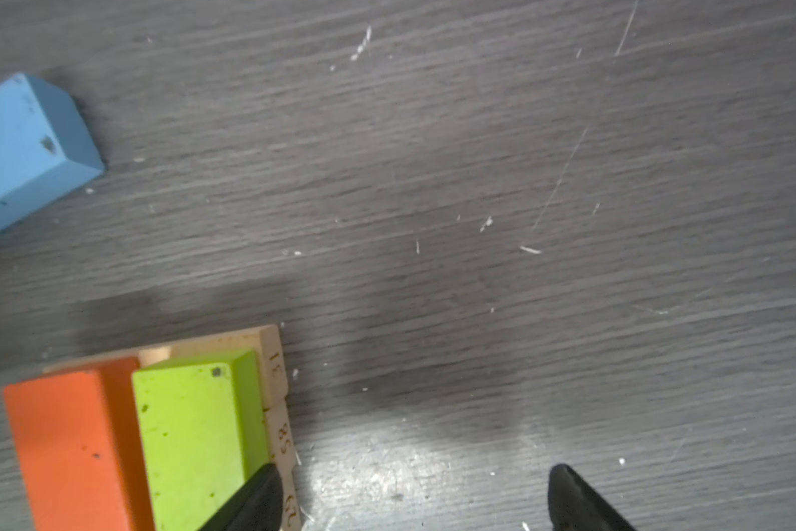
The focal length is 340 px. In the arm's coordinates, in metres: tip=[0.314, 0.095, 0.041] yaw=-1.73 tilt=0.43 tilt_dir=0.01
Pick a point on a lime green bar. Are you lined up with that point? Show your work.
Lime green bar: at (197, 394)
Where the gripper would land: (423, 428)
Offset right in the picture ≈ -0.063 m
Offset up in the picture ≈ 0.021 m
Picture right, in the arm's axes = (cos(yaw), sin(yaw)) = (cos(-1.73), sin(-1.73)) = (-0.159, -0.987)
Picture up, in the arm's axes = (-sin(yaw), cos(yaw)) = (0.987, -0.159)
Move = offset right * picture right + offset up * picture up = -0.063 * (-0.159, -0.987) + 0.021 * (0.987, -0.159) = (0.031, 0.059) m
Goal = tip + move = (0.314, 0.095) + (0.031, 0.059) = (0.345, 0.154) m
Length of the move = sqrt(0.031^2 + 0.059^2) = 0.067 m
Lined up (within 0.02 m)? 0.067 >= 0.02, so no
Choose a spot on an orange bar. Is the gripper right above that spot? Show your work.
Orange bar: at (73, 426)
Where the gripper would land: (423, 428)
Offset right in the picture ≈ -0.101 m
Offset up in the picture ≈ 0.012 m
Picture right, in the arm's axes = (cos(yaw), sin(yaw)) = (cos(-1.73), sin(-1.73)) = (-0.159, -0.987)
Picture up, in the arm's axes = (-sin(yaw), cos(yaw)) = (0.987, -0.159)
Move = offset right * picture right + offset up * picture up = -0.101 * (-0.159, -0.987) + 0.012 * (0.987, -0.159) = (0.028, 0.098) m
Goal = tip + move = (0.314, 0.095) + (0.028, 0.098) = (0.342, 0.193) m
Length of the move = sqrt(0.028^2 + 0.098^2) = 0.102 m
Lined up (within 0.02 m)? 0.102 >= 0.02, so no
